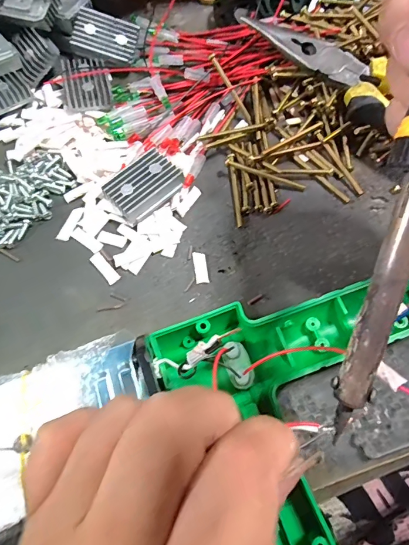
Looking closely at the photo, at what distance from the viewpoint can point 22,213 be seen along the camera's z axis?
242 mm

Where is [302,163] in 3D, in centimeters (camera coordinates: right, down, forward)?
(6.8, -7.6, 26.0)

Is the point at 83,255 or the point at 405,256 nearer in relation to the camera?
the point at 405,256

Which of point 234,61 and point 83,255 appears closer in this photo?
point 83,255

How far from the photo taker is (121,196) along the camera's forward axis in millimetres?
231

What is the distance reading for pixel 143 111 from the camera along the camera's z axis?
256 mm

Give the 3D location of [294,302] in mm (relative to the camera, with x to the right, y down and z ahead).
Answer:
(54, 18, 225)

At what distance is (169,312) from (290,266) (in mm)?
81

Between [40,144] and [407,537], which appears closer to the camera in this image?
[407,537]

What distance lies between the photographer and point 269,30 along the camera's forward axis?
257mm

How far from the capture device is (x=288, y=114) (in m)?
0.28

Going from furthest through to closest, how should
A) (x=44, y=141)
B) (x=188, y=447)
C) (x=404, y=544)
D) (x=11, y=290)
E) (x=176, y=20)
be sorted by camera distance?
(x=176, y=20), (x=44, y=141), (x=11, y=290), (x=404, y=544), (x=188, y=447)

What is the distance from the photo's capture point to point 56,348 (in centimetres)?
22.1

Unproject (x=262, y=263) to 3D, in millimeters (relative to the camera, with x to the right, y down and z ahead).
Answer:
(36, -6, 238)

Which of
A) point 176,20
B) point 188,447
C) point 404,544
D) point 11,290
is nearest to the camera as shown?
point 188,447

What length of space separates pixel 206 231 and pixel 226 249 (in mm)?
18

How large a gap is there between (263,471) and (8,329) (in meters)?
0.18

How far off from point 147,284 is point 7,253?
90 mm

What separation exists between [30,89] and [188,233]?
16.5 cm

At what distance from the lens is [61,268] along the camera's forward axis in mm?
235

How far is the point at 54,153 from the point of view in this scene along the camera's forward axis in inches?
10.11

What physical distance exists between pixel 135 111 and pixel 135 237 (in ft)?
0.29

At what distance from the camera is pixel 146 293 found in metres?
0.23
